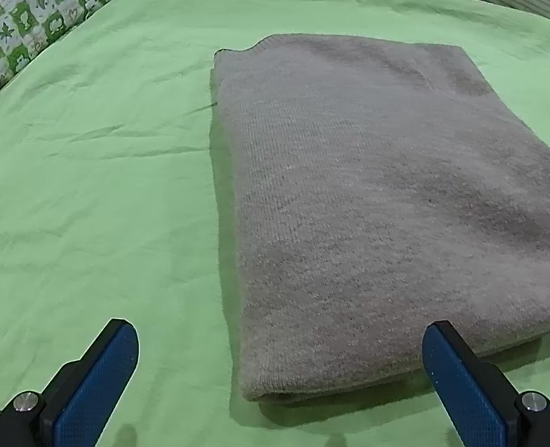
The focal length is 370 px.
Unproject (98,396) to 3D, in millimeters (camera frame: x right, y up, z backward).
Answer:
(-47, -46, -83)

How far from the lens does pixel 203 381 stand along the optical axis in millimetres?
177

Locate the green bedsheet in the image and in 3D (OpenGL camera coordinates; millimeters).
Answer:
(45, 206), at (-188, 12, -263)

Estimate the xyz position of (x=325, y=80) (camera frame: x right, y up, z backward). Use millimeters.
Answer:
(37, 105, -257)

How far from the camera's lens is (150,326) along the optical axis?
0.198m

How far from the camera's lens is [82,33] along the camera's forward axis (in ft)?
1.347

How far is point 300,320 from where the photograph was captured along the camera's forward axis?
0.511 feet

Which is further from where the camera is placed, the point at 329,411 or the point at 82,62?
the point at 82,62

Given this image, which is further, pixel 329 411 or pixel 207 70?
pixel 207 70

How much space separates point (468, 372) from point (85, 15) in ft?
2.007

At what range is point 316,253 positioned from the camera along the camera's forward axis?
0.167 m

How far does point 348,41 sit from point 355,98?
11.0 centimetres

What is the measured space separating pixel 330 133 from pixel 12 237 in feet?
0.840

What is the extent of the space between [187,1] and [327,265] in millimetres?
423

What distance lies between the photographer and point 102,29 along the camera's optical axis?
409 millimetres

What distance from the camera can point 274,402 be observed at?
167 millimetres

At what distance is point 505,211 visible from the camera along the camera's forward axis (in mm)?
160

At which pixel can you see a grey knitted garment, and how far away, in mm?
(378,199), 175 mm
